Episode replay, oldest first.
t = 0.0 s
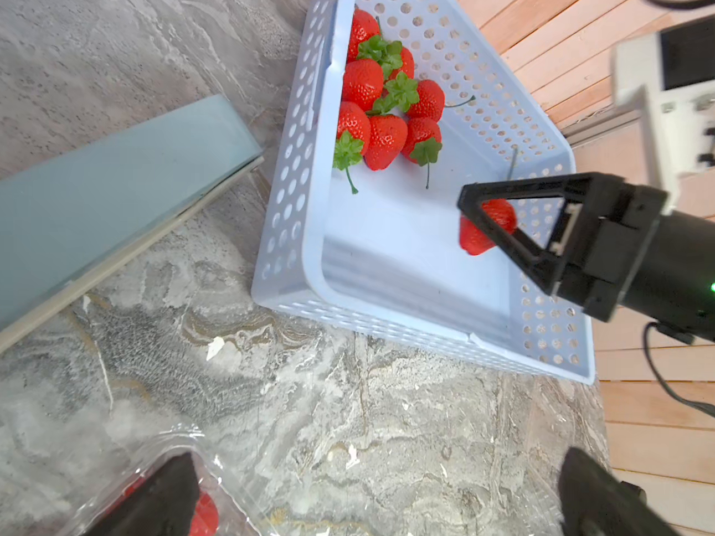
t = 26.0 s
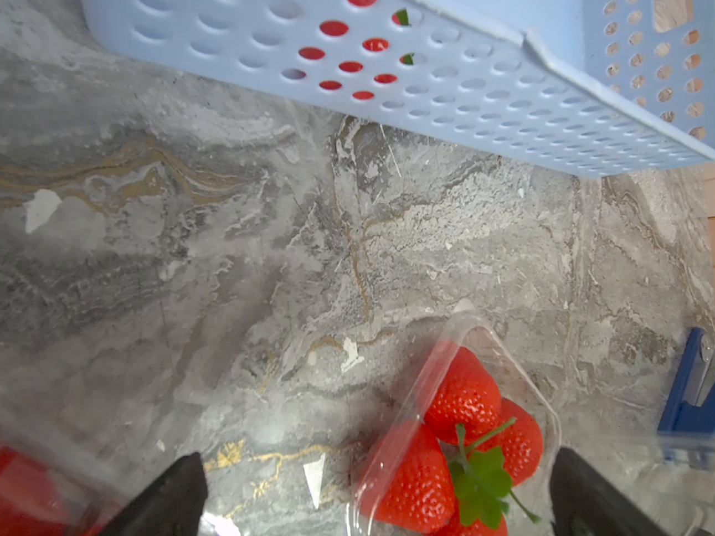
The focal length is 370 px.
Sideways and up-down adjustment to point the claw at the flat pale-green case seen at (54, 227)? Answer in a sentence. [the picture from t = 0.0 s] Adjust 10.2cm to the left and 4.2cm up.
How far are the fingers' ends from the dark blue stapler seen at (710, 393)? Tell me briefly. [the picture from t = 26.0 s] Estimated at 40.1cm.
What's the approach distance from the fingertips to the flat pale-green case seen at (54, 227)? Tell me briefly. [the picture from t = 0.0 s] About 4.7cm along the axis.
